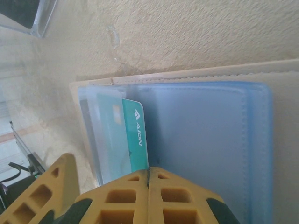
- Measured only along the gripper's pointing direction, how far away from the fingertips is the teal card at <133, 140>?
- about 0.018 m
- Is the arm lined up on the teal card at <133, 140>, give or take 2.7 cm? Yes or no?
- yes
